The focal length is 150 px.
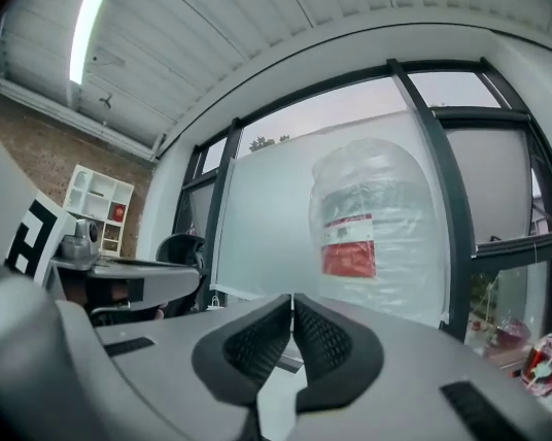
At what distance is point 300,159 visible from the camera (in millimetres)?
1090

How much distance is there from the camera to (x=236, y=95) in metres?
1.373

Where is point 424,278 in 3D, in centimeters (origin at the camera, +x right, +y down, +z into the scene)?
(22.8, 9.4, 17.3)

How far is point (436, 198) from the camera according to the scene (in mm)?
548

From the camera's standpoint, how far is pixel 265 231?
115.4 cm

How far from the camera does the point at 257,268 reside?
1.137 metres

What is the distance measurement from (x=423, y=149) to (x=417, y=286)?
89.2cm

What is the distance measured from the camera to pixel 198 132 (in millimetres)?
1931

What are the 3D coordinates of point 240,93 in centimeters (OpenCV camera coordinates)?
(-40.0, -130.9, 134.6)

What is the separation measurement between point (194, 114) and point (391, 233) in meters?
2.393

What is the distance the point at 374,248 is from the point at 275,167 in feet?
3.644

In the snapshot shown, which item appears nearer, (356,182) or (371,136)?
(356,182)

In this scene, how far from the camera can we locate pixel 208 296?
130.3cm

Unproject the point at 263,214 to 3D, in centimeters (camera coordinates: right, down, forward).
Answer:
(-9.8, -4.3, 119.3)

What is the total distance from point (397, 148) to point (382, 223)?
0.161m

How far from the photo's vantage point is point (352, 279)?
24.2 centimetres

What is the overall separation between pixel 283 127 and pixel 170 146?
6.877ft

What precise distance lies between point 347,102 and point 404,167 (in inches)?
45.99

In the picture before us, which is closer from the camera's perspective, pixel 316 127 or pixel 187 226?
pixel 316 127

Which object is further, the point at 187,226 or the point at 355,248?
the point at 187,226

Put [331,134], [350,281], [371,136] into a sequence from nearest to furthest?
[350,281], [371,136], [331,134]

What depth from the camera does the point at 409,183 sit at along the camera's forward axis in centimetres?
21.2

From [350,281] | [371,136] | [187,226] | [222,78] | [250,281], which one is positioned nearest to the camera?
[350,281]
